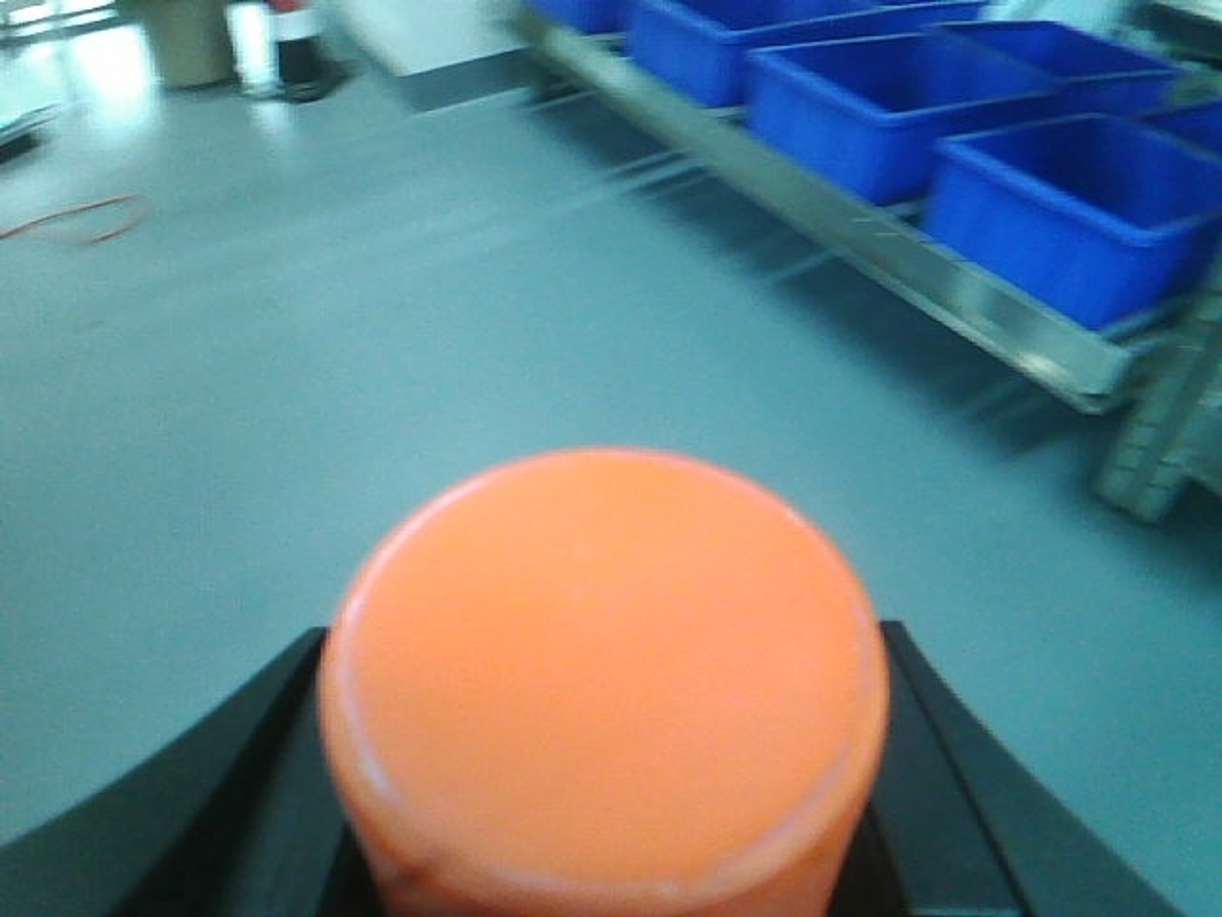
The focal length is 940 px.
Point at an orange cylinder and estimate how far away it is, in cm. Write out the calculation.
Location: (602, 642)
Opposite edges: (317, 682), (888, 682)
Size in pixels = 888 − 317 = 571 px
True size ≈ 5.1 cm
Depth = focal length × true size / size in pixels = 940 × 5.1 / 571 = 8.4 cm
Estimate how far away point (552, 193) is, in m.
2.263
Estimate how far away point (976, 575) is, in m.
1.516
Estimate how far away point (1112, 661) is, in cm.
138.9
